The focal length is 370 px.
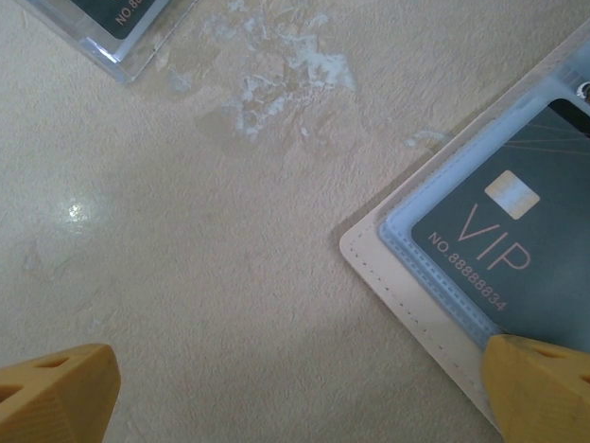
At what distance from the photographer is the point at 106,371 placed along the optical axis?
0.090 metres

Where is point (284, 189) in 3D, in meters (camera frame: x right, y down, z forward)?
(-0.003, -0.010, 0.118)

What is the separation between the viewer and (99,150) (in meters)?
0.134

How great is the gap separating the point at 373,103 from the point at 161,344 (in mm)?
103

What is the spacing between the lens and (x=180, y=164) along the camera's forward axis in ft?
0.416

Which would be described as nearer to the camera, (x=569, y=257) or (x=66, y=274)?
(x=569, y=257)

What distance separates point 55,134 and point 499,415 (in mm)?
170

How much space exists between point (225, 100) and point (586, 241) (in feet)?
0.372

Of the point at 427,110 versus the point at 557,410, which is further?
the point at 427,110

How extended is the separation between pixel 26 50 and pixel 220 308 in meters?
0.133

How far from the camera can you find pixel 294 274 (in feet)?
0.373

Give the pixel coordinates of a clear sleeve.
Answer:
(117, 20)

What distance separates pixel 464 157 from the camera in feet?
0.341

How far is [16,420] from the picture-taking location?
0.206ft

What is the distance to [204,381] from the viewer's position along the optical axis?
0.374 feet

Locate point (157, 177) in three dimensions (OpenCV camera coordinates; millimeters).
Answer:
(-48, -15, 128)

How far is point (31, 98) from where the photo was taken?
0.471ft

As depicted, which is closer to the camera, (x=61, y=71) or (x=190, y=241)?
(x=190, y=241)
